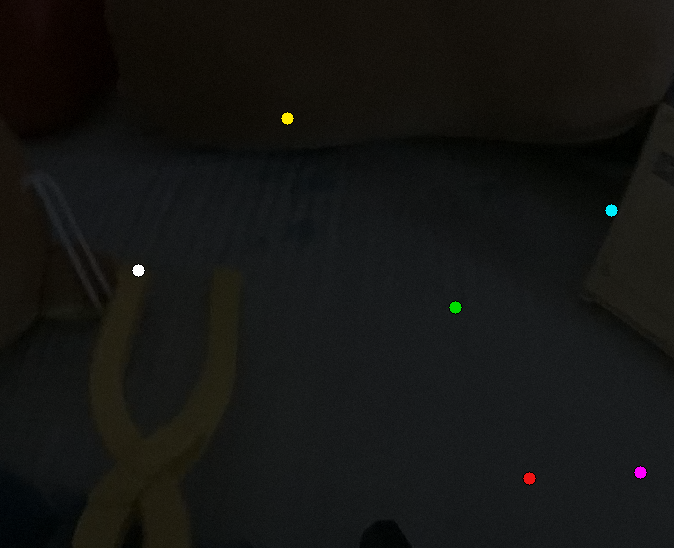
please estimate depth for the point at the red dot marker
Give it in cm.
about 16.4 cm
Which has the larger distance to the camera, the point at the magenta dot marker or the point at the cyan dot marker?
the point at the cyan dot marker
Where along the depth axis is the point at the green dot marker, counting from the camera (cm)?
about 21.2 cm
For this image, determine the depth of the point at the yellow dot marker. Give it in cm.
about 24.4 cm
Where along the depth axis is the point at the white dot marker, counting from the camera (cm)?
about 21.5 cm
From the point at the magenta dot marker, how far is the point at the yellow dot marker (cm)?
about 20.7 cm
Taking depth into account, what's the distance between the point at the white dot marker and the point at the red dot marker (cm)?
about 17.2 cm
